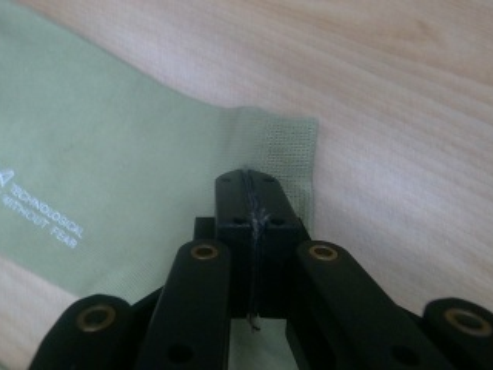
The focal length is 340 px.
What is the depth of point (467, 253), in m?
0.111
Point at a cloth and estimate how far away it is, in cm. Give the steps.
Position in the image: (65, 158)
Endpoints: (36, 273), (119, 61)
Span in the image = sqrt((119 - 36)**2 + (273 - 61)**2) = 228 px
True span ~ 8.1 cm
Distance = focal length * true span / span in the image = 340 * 8.1 / 228 = 12.1 cm
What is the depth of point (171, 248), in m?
0.113
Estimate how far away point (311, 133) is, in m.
0.118
